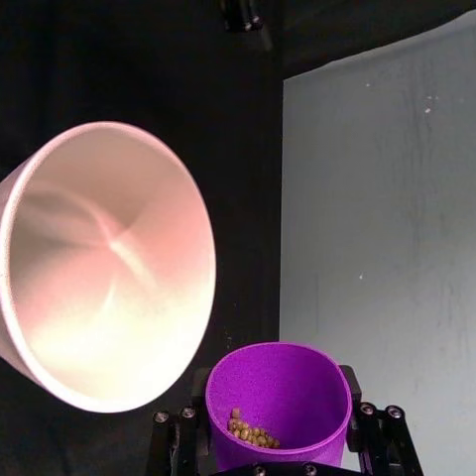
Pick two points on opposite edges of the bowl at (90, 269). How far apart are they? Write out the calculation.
True size: about 12.9 cm
Opposite edges: (7, 176), (191, 360)
Apparent size = sqrt((191 - 7)^2 + (360 - 176)^2) = 260 px
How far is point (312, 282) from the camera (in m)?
0.80
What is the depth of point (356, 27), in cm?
75.6
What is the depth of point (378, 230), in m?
0.75
